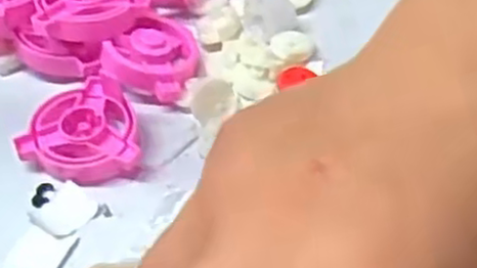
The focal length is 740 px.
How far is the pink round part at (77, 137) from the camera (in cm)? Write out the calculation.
Edge pixels: (13, 139), (140, 139)
Real span: about 5.9 cm
Apparent span = 140 - 13 = 127 px
Distance = focal length * real span / apparent span = 740 * 5.9 / 127 = 34.4 cm
